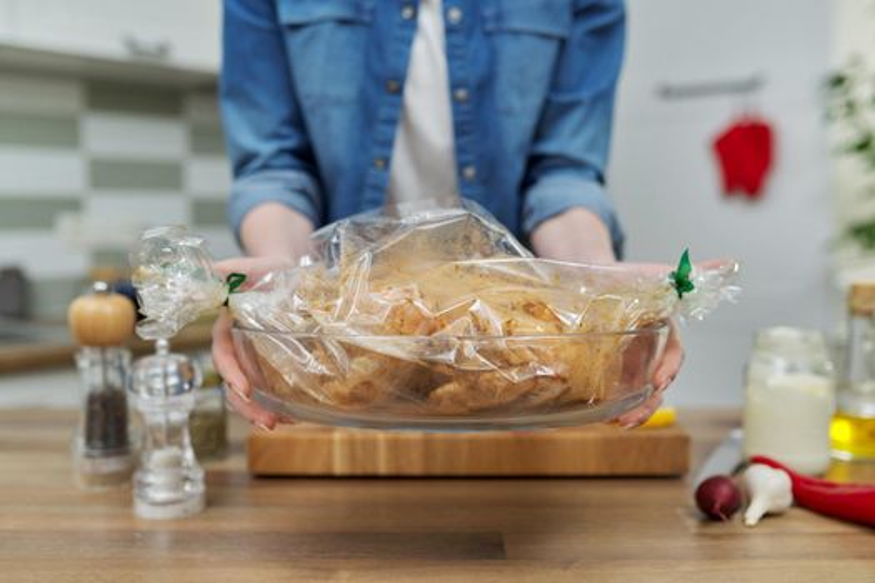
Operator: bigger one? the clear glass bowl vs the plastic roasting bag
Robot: plastic roasting bag
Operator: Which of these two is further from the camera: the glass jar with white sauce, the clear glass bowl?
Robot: glass jar with white sauce
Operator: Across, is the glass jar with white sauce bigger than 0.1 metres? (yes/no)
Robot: No.
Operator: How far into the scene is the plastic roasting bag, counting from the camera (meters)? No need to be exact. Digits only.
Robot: 1.0
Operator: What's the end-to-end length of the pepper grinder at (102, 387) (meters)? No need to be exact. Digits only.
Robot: 0.2
